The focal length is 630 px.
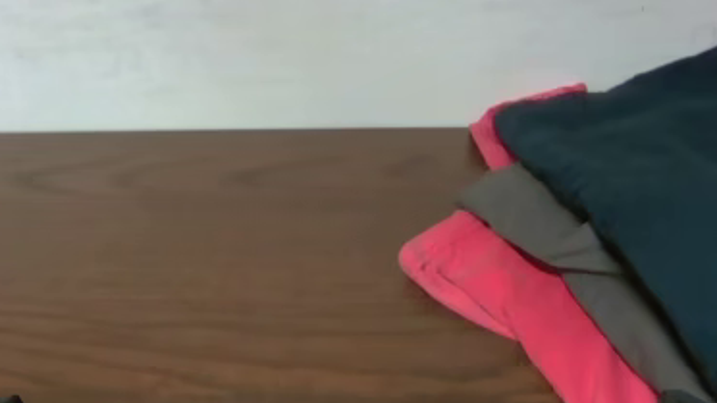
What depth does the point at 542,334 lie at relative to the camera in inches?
13.53

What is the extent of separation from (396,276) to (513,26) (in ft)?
0.91

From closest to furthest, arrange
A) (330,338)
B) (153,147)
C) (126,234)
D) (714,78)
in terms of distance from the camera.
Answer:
(330,338) < (126,234) < (714,78) < (153,147)

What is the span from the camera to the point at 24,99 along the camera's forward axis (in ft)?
2.03

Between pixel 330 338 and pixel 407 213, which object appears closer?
pixel 330 338

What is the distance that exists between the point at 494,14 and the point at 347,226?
0.793 ft

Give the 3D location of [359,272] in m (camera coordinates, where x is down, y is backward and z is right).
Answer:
(0.047, -0.411, 0.000)

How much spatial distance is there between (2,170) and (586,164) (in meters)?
0.49

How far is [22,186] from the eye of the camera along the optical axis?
1.729 feet

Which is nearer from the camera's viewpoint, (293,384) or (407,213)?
(293,384)

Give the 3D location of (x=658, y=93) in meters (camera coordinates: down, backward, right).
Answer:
(-0.089, -0.524, 0.246)

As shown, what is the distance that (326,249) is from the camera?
435mm

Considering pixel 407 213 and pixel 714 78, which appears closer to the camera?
pixel 407 213

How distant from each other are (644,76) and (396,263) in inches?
12.25

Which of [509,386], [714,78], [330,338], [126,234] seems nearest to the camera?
[509,386]

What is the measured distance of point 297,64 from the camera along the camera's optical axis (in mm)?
586

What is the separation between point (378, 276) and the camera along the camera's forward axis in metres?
0.41

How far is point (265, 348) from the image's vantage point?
0.35 m

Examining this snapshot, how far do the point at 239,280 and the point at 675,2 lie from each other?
1.424 ft

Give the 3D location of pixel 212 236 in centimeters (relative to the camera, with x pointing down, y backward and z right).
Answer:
(2.6, -45.3, -10.7)

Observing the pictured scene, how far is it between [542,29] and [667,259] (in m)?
0.32

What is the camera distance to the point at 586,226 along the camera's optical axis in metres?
0.36

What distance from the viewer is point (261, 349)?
13.71 inches
